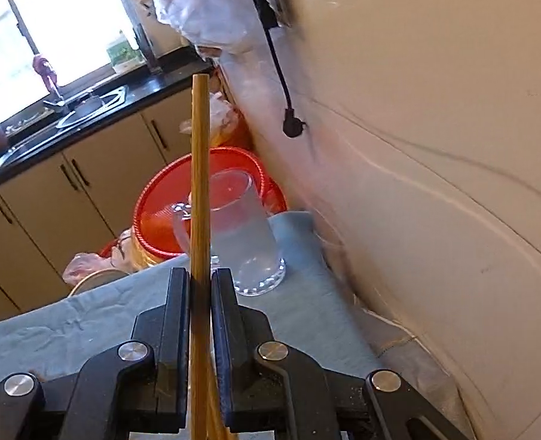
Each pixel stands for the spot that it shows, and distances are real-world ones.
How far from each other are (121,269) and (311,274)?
61.1cm

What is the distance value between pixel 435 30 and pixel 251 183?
261mm

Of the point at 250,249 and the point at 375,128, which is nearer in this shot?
the point at 375,128

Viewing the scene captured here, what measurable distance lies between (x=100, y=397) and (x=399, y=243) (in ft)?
1.544

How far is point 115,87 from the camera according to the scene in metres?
1.661

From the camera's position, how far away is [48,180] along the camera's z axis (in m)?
1.309

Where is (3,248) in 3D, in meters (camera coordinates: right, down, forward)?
(-1.229, 0.168, 1.384)

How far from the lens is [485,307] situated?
0.321m

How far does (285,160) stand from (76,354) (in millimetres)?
666

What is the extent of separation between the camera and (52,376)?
0.433 m

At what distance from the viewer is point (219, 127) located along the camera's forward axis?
3.926 ft

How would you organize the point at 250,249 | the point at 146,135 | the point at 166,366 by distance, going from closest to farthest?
the point at 166,366 → the point at 250,249 → the point at 146,135

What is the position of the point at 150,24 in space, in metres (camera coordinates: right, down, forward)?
(-0.567, -0.976, 1.568)

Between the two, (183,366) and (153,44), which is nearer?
(183,366)

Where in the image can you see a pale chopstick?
[199,188]

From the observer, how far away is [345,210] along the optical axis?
0.654m

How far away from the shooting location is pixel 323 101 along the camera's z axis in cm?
51.1

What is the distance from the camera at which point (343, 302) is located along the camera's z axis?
17.29 inches
